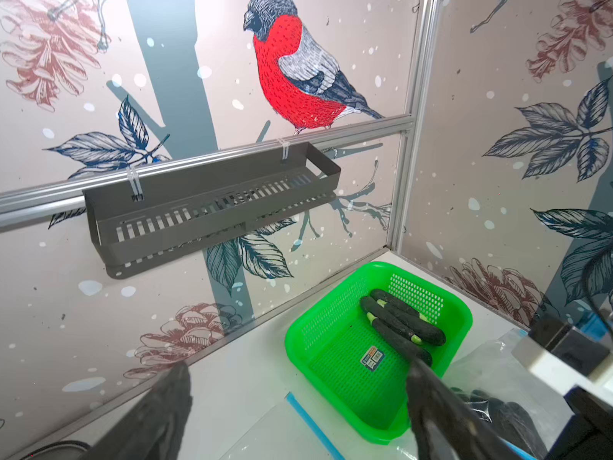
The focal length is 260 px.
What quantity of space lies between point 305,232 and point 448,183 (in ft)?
1.41

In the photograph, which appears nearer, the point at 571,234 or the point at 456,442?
the point at 456,442

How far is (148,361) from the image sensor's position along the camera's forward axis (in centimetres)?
57.0

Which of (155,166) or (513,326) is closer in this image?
(155,166)

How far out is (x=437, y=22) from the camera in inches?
25.63

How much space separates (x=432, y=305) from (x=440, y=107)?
1.600ft

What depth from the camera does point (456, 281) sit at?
837 millimetres

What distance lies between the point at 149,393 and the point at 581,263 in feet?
2.61

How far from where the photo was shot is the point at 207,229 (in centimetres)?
36.8

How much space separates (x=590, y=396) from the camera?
21.2cm

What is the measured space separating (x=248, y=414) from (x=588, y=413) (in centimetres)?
48.2

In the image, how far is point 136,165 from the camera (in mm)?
429

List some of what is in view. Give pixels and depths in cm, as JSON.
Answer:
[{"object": "green plastic basket", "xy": [328, 322], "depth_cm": 62.5}]

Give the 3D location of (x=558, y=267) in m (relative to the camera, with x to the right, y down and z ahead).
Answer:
(0.565, 0.079, 0.605)

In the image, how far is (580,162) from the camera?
1.682 ft

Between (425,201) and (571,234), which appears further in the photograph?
(425,201)

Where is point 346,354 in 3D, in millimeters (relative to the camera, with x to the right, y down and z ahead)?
(91, 266, 599)

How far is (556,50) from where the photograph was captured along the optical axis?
489 mm
